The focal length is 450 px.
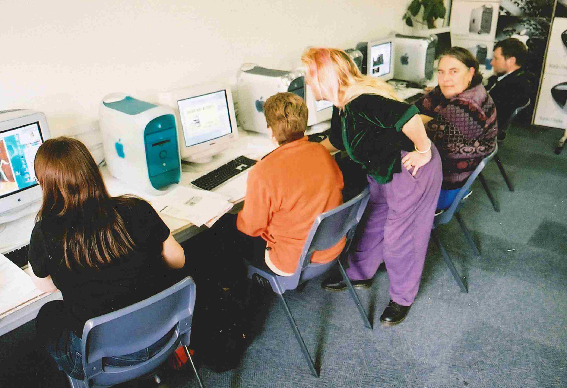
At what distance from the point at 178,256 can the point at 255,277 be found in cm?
58

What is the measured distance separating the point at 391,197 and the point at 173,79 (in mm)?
1481

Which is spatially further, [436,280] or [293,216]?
[436,280]

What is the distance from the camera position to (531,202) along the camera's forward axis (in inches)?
132

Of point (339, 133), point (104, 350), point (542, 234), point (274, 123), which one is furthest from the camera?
point (542, 234)

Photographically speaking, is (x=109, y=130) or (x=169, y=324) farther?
(x=109, y=130)

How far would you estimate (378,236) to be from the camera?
2.45m

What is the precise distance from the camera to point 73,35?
7.23 ft

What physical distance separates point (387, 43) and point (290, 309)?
96.3 inches

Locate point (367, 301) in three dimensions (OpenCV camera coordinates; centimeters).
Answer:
(46, 59, 251)

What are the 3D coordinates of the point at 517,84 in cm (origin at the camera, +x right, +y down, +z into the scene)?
(169, -79, 320)

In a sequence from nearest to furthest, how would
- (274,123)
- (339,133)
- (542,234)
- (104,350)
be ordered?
1. (104,350)
2. (274,123)
3. (339,133)
4. (542,234)

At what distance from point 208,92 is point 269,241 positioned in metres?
0.93

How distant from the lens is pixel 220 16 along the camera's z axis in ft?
9.27

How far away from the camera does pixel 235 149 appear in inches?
106

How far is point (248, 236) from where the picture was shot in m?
2.15

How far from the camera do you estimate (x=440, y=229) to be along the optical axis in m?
3.13

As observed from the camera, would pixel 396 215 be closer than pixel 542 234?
Yes

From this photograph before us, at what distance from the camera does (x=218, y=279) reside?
90.7 inches

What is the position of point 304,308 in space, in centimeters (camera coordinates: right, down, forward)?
(12, 62, 246)

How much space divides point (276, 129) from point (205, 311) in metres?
0.90

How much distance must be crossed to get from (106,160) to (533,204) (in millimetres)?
2951

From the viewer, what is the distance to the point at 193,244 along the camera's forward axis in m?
2.74
